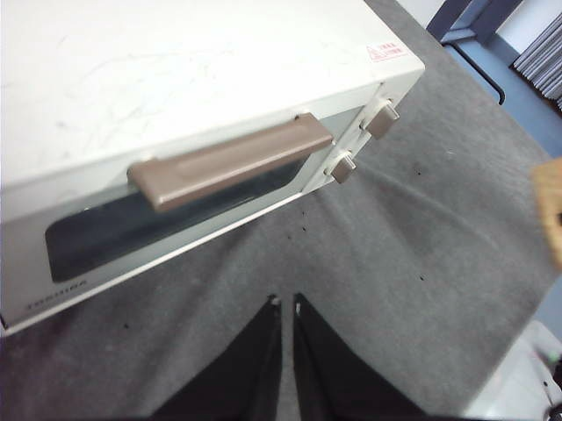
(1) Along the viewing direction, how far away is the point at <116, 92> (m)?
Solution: 0.206 m or so.
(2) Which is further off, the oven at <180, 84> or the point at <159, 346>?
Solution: The point at <159, 346> lies farther out.
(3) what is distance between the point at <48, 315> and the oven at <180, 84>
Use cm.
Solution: Looks like 20.4 cm.
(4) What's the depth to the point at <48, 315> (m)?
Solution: I'd say 0.300 m.
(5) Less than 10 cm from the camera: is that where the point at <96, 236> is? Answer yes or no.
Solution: no
